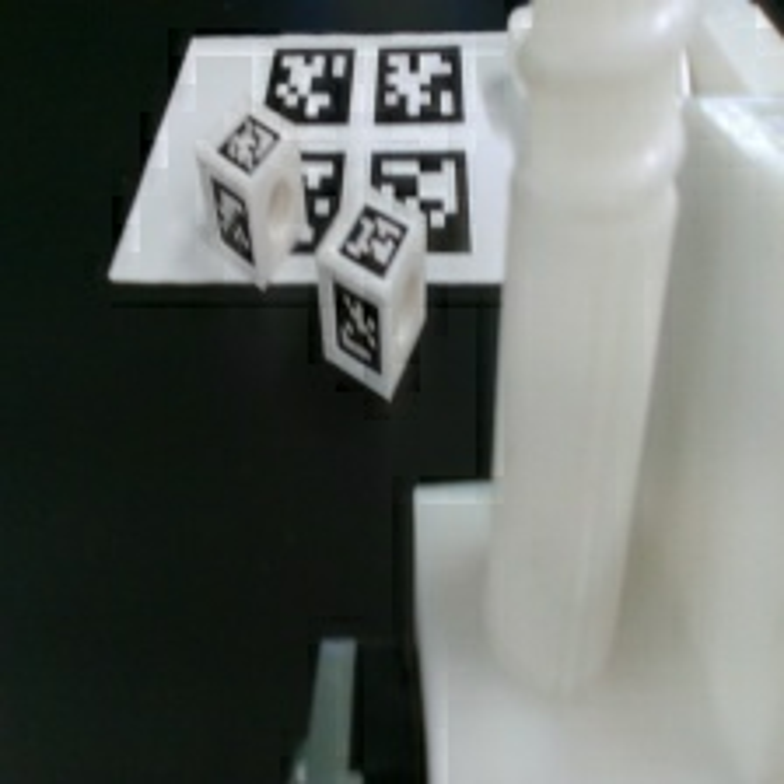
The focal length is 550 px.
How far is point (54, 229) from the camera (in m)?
0.264
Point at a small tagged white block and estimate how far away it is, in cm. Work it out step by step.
Location: (372, 260)
Opposite edges: (320, 295), (425, 295)
Apparent span = 425 - 320 = 105 px
Physical span ~ 4.1 cm
Distance from the camera = focal length * physical span / apparent span = 550 * 4.1 / 105 = 21.5 cm
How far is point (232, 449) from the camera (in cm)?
20.4
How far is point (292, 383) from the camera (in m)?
0.217
